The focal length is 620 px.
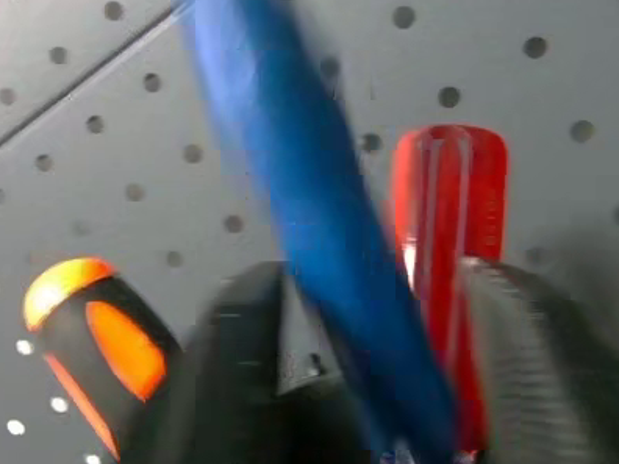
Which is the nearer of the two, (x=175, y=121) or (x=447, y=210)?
(x=447, y=210)

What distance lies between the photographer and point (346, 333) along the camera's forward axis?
0.359ft

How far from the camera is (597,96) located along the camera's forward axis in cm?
18.7

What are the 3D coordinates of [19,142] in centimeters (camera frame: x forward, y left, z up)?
(25.0, 11.8, 3.6)

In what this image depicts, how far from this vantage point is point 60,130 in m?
0.24

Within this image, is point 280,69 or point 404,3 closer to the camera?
point 280,69

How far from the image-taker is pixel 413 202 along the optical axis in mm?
134

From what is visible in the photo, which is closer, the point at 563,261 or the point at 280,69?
the point at 280,69

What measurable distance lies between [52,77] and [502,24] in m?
0.17

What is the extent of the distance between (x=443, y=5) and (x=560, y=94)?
1.83 inches

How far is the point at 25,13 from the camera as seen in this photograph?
0.24 meters

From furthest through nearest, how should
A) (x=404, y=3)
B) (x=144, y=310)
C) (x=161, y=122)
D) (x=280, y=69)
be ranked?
(x=161, y=122) > (x=404, y=3) > (x=144, y=310) > (x=280, y=69)

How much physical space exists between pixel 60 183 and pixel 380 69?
0.446ft

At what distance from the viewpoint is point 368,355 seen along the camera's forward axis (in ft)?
0.36

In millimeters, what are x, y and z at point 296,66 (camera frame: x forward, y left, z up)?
(107, 2, 29)

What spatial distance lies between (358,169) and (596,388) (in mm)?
58

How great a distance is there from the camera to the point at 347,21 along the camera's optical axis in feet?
0.67

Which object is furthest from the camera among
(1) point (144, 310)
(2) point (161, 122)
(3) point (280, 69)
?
(2) point (161, 122)

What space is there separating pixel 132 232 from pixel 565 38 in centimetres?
17.0

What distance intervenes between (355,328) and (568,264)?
0.399 feet

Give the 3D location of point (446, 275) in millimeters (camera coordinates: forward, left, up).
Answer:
(136, -30, -10)

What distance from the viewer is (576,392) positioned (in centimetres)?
7.0

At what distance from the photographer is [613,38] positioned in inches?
7.17
